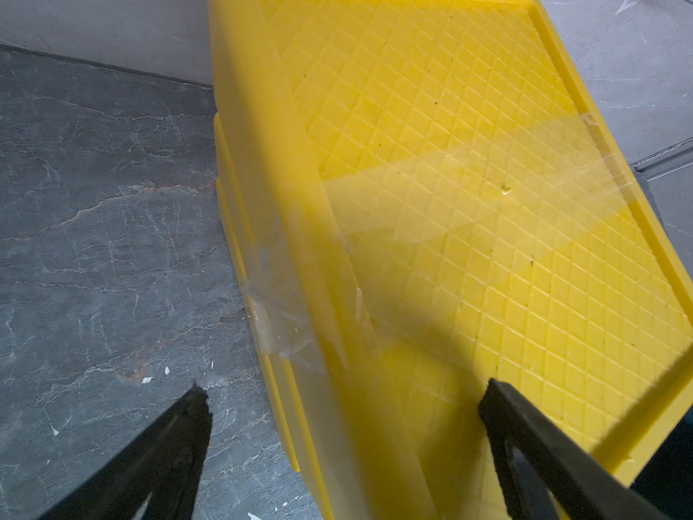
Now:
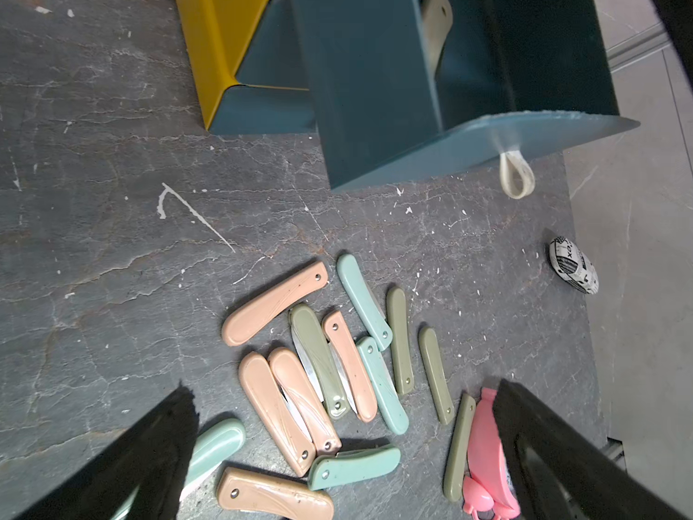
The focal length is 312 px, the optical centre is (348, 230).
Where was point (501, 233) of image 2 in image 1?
hidden
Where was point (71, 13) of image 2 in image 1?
[167, 370]
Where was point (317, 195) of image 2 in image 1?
hidden
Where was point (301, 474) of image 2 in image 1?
out of view
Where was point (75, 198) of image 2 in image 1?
out of view
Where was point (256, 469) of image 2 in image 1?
out of view
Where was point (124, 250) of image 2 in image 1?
out of view
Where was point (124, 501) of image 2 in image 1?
on the gripper
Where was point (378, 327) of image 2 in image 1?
out of view
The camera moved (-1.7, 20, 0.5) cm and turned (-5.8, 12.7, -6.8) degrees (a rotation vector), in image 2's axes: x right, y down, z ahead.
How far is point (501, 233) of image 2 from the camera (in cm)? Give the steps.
In image 1: hidden, so can't triangulate
Depth by eye: about 48.7 cm
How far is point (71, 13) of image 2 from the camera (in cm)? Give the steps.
In image 1: (167, 370)
Lens distortion: small, but non-square pixels can throw off triangulation
Depth by eye: about 21.5 cm
